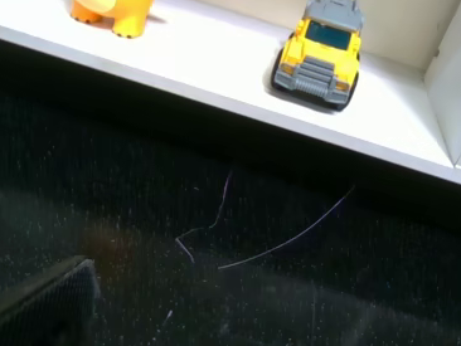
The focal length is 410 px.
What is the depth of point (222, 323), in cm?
25.4
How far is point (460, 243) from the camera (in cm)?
37.6
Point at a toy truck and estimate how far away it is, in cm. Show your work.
Location: (320, 52)
Endpoints: (290, 34), (359, 59)
Apparent size = sqrt((359 - 290)**2 + (59 - 34)**2) = 73 px
Actual size ~ 5.4 cm
Depth = focal length * actual size / apparent size = 410 * 5.4 / 73 = 30.3 cm
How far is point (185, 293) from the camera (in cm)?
26.5
